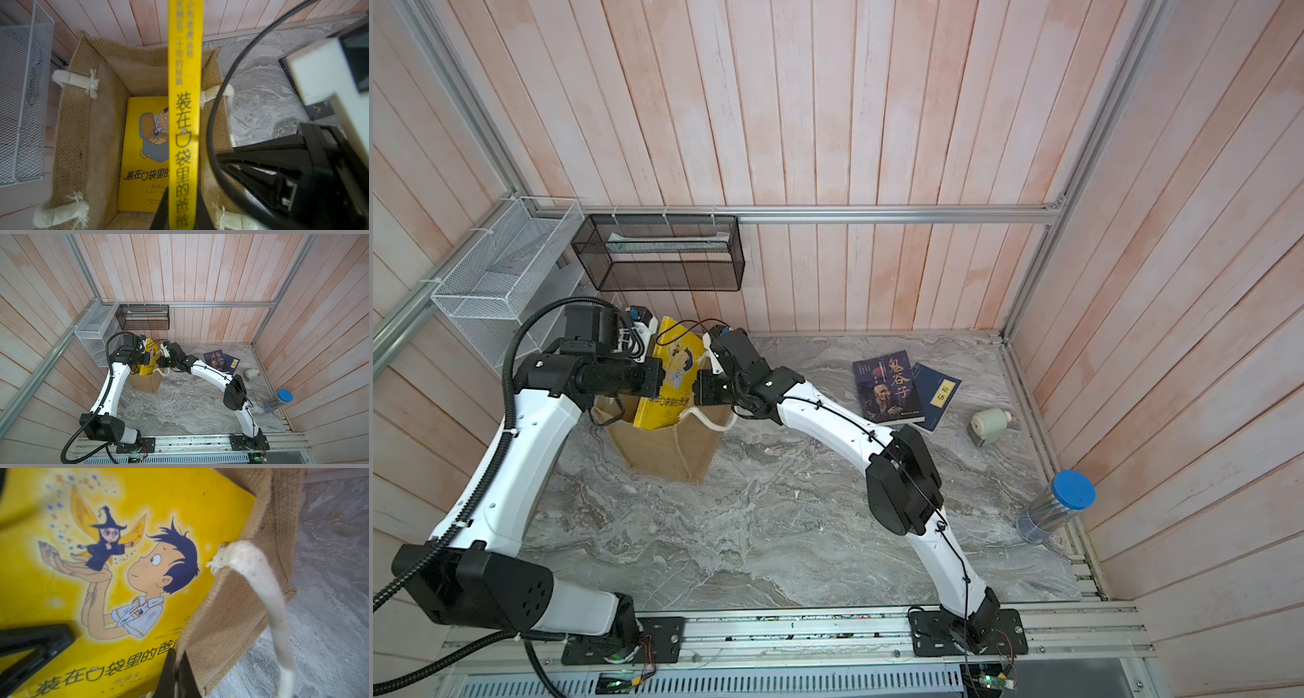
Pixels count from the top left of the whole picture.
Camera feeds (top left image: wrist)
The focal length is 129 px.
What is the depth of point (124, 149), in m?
0.254
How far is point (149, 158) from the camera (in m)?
0.251
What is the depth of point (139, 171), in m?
0.245
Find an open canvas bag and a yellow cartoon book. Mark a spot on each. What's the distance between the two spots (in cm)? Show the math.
Open canvas bag: at (73, 129), depth ≈ 15.8 cm
Yellow cartoon book: at (184, 111), depth ≈ 5.1 cm
Offset across the image ≈ 13.3 cm
Depth offset = 15.8 − 5.1 = 10.7 cm
Distance = √(offset across the image² + depth offset²) = √(13.3² + 10.7²) = 17.1 cm
